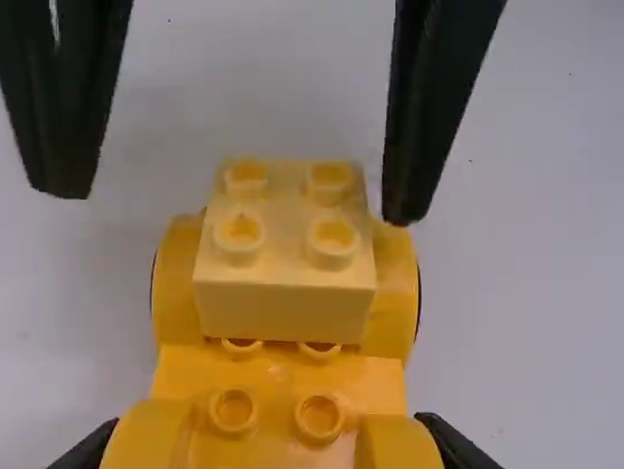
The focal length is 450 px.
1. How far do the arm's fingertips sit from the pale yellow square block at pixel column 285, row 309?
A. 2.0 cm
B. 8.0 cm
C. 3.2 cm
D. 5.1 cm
C
